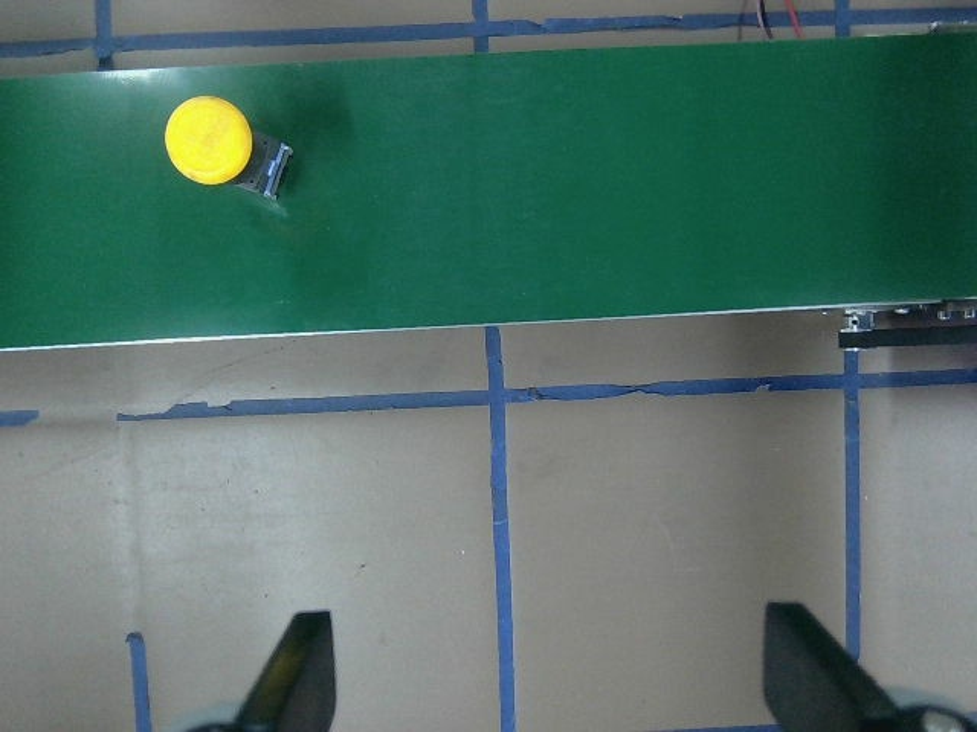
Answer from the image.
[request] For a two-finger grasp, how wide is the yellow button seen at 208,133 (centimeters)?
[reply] 4.2 centimeters.
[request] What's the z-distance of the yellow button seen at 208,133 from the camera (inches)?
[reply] 14.0 inches.
